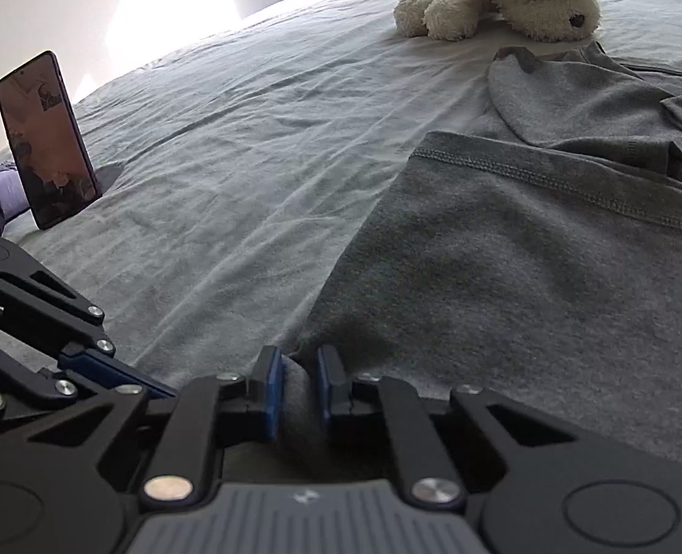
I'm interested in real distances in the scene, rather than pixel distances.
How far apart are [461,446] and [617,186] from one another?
0.491 feet

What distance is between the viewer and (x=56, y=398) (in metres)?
0.119

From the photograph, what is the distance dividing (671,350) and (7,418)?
212mm

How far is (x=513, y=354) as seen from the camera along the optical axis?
143 millimetres

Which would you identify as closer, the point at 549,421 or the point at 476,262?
the point at 549,421

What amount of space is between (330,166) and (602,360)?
201 mm

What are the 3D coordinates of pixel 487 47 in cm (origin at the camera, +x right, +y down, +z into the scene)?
(15.3, -22.9, 40.4)

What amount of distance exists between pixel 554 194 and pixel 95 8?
1829 mm

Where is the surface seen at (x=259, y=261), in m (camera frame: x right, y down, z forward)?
(-0.040, -0.008, 0.224)

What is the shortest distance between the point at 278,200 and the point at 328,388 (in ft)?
0.599

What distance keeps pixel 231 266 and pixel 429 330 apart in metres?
0.114

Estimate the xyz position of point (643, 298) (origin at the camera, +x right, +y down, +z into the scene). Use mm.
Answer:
(113, 10, 143)

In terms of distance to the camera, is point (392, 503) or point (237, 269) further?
point (237, 269)

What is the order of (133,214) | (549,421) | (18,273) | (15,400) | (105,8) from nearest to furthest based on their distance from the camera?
(549,421), (15,400), (18,273), (133,214), (105,8)

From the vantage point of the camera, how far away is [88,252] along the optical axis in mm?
286

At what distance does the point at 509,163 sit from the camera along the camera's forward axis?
0.194 metres

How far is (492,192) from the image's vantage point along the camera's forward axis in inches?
7.35

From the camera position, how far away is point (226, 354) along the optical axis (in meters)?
0.180

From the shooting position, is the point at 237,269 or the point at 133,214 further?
the point at 133,214

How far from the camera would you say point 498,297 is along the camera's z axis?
0.510 feet

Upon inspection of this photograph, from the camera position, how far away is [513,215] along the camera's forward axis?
6.97 inches

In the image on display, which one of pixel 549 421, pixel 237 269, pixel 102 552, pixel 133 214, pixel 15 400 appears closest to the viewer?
pixel 102 552

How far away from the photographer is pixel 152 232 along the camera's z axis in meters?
0.280
